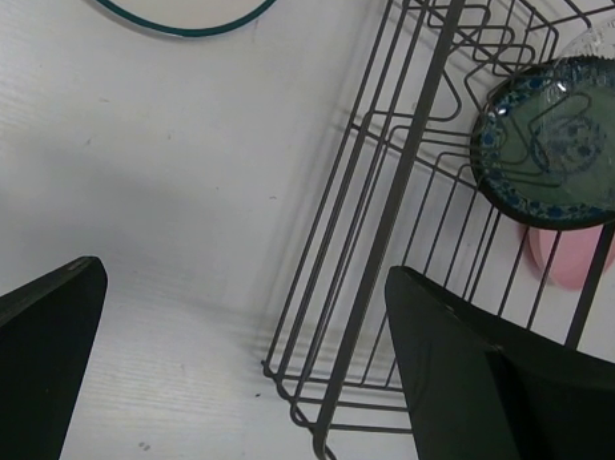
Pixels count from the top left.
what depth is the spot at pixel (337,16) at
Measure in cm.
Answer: That's 37.9 cm.
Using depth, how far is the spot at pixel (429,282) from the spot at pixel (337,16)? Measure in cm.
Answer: They're about 30.2 cm apart.
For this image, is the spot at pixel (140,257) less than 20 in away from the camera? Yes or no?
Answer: yes
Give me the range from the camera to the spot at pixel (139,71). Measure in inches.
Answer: Somewhere near 11.9 in.
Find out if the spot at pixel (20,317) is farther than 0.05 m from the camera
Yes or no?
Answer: yes
